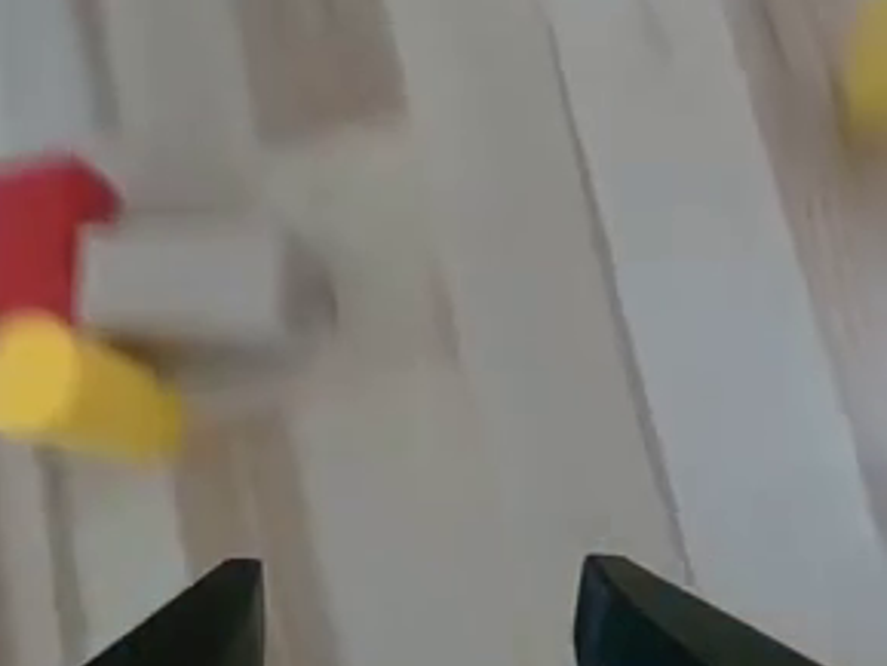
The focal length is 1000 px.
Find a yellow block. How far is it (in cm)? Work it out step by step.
Position in the image: (65, 394)
Edge pixels: (63, 447), (98, 342)
Size in the image = sqrt((98 - 63)**2 + (447 - 342)**2) = 111 px
Actual size ~ 2.7 cm
Distance = focal length * actual size / size in the image = 1000 * 2.7 / 111 = 24.3 cm
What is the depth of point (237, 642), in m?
0.087
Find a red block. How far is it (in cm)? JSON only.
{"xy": [47, 194], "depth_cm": 28.3}
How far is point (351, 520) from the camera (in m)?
0.273
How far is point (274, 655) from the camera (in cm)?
27.4
